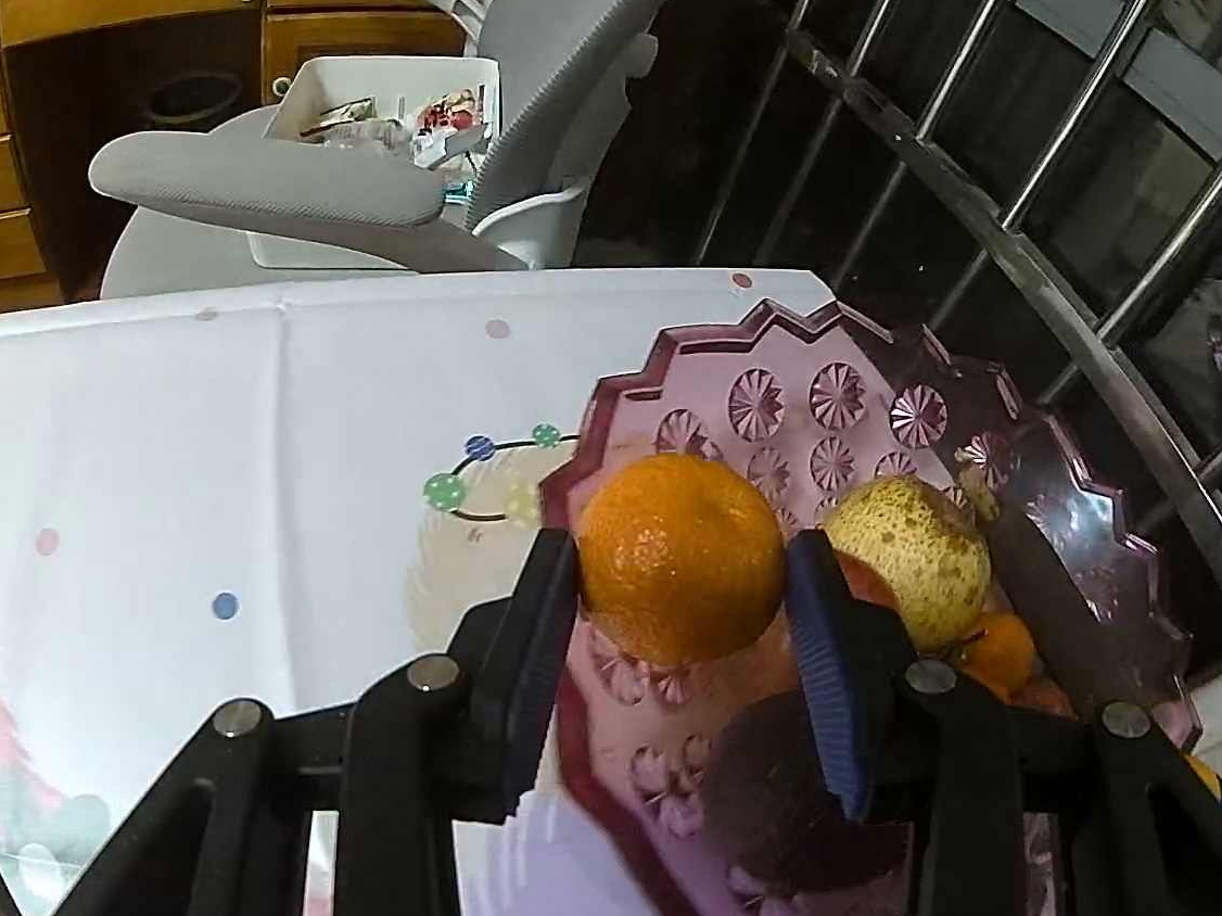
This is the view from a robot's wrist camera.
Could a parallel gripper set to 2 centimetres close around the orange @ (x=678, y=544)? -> No
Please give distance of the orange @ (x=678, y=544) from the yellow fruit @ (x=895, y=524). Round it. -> 15 centimetres
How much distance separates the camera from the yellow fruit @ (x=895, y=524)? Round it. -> 23 centimetres
